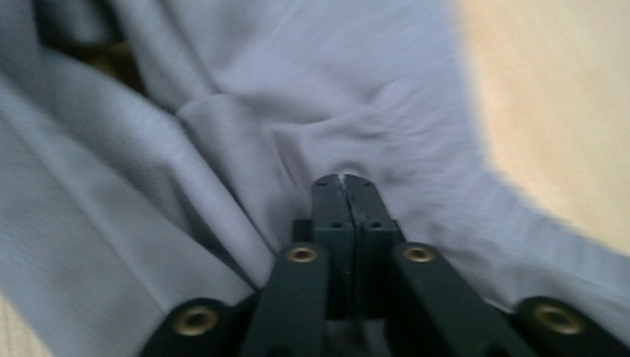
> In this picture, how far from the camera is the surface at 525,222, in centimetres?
14.5 cm
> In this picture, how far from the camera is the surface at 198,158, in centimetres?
10.7 cm
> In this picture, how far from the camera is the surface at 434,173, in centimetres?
14.0 cm
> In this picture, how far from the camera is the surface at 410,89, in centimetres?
14.9 cm
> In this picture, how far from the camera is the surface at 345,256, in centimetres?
7.8 cm
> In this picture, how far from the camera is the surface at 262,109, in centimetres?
13.1 cm
